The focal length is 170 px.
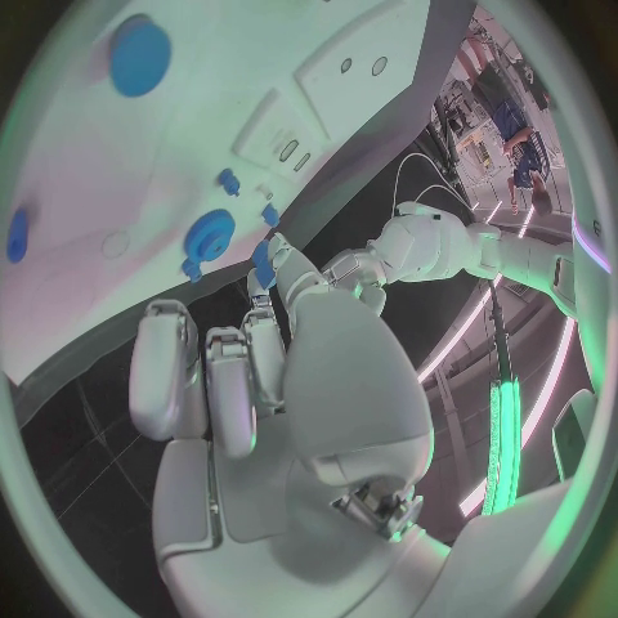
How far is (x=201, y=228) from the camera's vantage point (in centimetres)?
14.7

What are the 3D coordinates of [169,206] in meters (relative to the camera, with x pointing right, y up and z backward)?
(-0.107, 0.065, -0.105)

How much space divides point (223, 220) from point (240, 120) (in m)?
0.087

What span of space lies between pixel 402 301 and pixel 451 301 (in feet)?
1.589

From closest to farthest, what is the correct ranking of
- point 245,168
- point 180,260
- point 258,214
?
point 245,168
point 180,260
point 258,214

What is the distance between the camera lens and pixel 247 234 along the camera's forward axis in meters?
0.260

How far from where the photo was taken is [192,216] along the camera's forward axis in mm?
136

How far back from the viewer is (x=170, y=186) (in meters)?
0.092

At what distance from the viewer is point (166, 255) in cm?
14.2

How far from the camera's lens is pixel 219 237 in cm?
16.7

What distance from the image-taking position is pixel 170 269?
0.165 m

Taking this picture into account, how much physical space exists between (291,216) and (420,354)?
4.149ft

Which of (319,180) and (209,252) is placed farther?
(319,180)

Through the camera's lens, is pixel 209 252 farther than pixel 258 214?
No

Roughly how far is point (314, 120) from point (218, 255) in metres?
0.161

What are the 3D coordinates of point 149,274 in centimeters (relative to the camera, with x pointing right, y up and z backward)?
(-16.1, 2.8, -13.9)

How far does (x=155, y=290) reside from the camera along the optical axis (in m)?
0.164

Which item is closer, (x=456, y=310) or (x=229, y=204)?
(x=229, y=204)

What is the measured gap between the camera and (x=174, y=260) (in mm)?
160

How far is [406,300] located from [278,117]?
3.911 feet

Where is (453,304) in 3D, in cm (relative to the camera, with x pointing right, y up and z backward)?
(118.1, 2.8, -107.0)

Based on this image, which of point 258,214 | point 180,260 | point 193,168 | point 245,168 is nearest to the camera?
point 193,168

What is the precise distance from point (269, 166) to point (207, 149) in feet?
0.231
